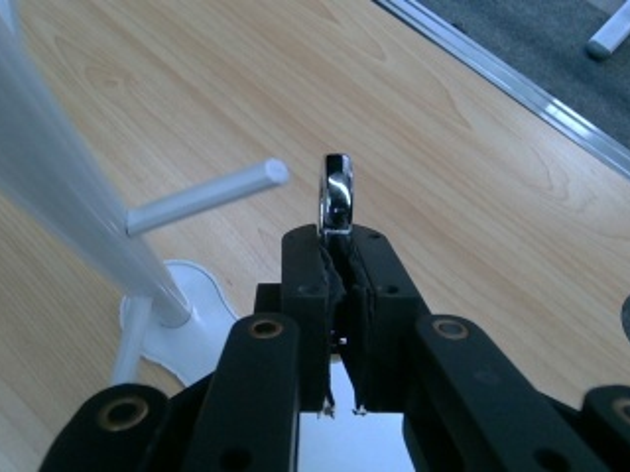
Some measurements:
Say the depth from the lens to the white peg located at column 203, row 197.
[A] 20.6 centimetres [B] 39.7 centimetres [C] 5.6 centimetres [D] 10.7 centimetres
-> D
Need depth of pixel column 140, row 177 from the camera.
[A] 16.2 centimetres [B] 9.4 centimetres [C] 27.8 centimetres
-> C
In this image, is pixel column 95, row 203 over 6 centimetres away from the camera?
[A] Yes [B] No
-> A
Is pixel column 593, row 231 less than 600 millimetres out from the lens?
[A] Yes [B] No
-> A
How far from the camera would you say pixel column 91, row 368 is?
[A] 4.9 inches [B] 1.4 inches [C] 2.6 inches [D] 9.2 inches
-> D
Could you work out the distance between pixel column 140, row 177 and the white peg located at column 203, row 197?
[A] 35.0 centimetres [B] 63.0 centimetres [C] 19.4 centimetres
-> C
